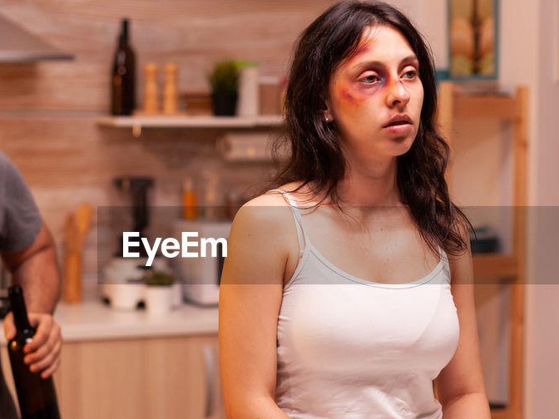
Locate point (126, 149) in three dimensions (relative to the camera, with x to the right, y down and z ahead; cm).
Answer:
(-50, -20, 349)

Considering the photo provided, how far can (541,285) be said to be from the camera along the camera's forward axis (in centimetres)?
330

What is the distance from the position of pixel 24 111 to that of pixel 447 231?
2.19 meters

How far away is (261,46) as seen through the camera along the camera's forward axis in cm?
362

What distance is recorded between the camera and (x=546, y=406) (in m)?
3.34

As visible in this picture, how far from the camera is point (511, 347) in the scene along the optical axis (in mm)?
3343

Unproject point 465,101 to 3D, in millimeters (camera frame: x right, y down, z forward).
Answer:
(557, -325, 3226)

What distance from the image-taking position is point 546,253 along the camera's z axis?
131 inches

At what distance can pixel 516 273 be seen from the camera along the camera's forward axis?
335 cm

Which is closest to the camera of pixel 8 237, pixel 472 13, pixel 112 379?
pixel 8 237

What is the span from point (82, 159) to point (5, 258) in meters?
1.39

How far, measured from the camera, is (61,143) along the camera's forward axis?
3.43m

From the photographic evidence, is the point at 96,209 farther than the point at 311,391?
Yes

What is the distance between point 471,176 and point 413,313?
229 cm

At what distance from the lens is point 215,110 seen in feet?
11.2

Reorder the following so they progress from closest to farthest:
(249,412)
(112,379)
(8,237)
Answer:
(249,412) < (8,237) < (112,379)

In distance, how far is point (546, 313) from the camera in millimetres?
3300

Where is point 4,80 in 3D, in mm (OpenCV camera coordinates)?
(-865, -407, 3359)

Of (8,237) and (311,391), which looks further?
(8,237)

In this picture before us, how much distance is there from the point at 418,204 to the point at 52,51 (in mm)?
1741

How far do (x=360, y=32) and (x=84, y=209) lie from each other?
2.13 metres

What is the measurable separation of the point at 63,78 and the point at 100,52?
14 centimetres

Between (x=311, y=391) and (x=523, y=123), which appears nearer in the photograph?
(x=311, y=391)
